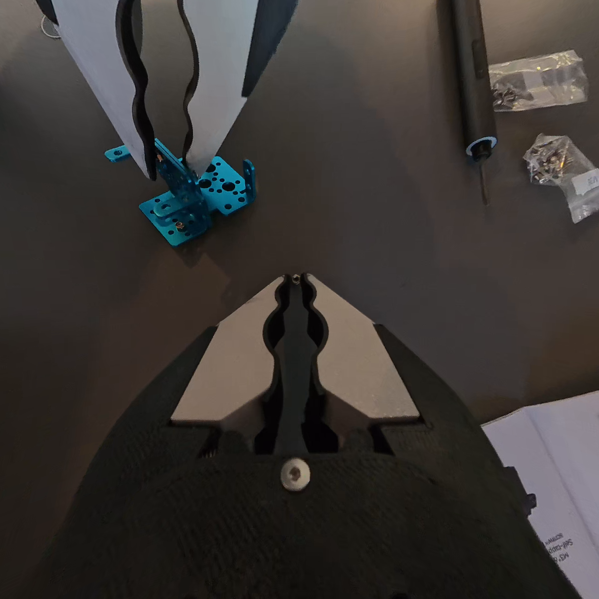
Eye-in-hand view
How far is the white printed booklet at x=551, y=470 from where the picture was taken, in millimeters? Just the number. 127
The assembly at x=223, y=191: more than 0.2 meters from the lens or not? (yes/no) No.
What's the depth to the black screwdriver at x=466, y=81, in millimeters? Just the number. 161
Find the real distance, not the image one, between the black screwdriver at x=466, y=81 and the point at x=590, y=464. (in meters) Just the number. 0.23
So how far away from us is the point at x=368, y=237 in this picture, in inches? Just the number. 6
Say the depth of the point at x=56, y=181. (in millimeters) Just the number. 176
